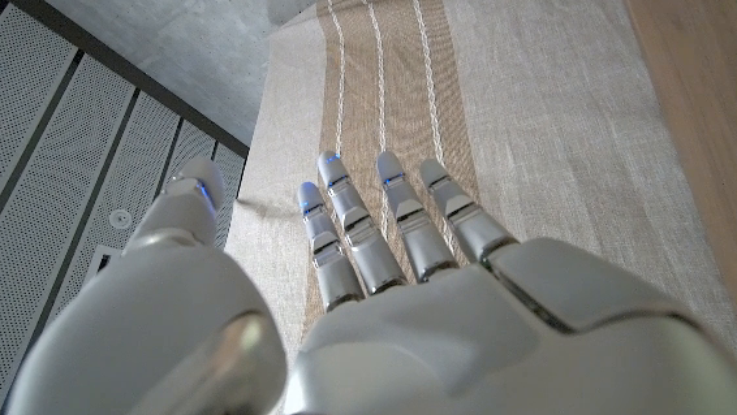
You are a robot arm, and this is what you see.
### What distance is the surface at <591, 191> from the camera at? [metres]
I'd say 0.415 m.

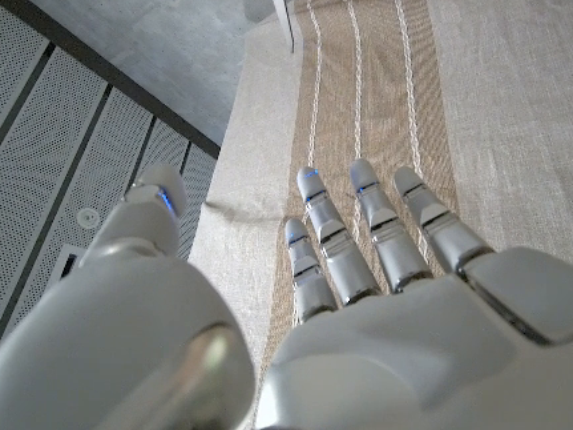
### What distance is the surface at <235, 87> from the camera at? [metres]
I'd say 1.338 m.

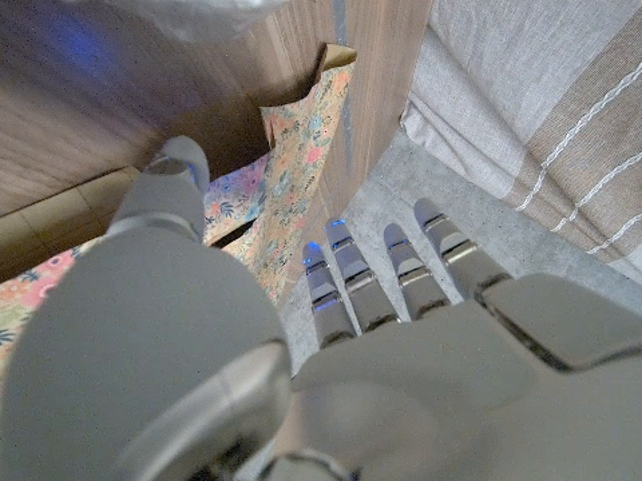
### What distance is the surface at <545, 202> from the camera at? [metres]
I'd say 0.699 m.

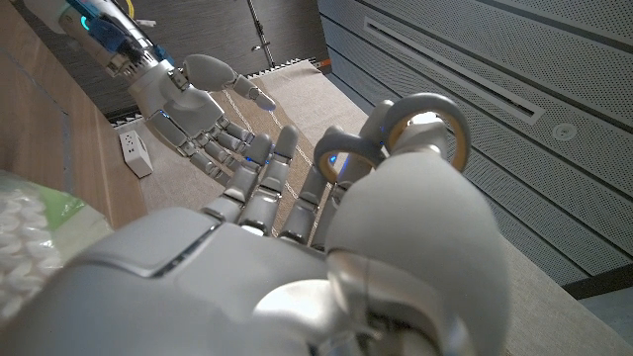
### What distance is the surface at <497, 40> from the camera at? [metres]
I'd say 1.022 m.

